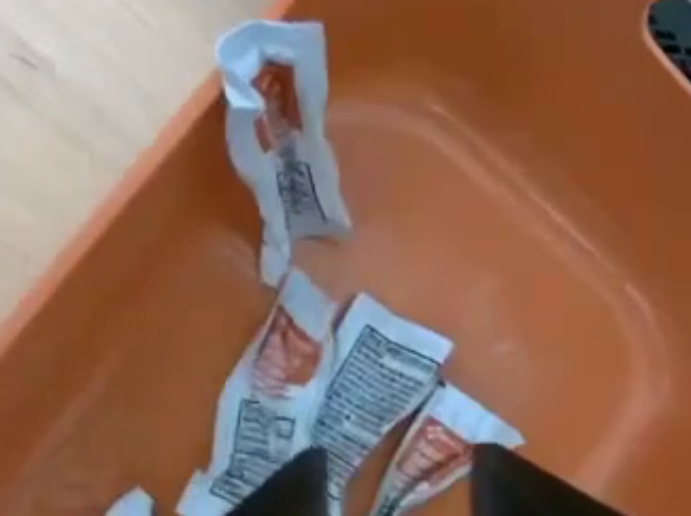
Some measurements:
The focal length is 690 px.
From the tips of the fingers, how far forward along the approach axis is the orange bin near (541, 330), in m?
0.059 m
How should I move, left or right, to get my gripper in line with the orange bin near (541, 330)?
right
